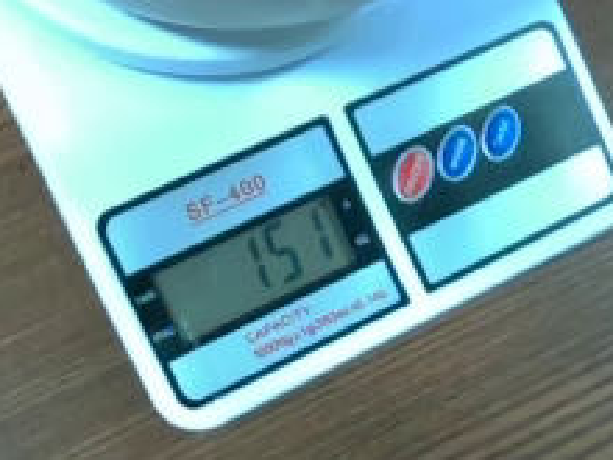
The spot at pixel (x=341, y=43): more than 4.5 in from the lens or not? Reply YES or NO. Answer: YES
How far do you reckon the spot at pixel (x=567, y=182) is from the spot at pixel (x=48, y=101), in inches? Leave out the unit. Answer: 5.7
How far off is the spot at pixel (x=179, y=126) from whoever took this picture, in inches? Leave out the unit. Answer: 9.4
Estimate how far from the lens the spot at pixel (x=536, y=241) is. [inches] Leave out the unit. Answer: 10.1
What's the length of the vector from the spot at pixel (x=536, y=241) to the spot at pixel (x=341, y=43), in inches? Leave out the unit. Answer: 3.0
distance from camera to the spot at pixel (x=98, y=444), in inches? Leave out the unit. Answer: 9.5
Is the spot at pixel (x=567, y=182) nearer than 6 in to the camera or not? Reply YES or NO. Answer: NO
